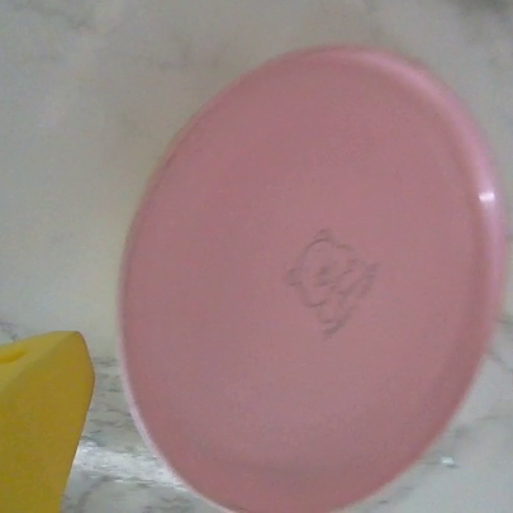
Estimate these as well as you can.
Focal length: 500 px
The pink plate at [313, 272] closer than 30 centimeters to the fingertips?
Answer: Yes.
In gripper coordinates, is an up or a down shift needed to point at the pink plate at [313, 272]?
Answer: Down.
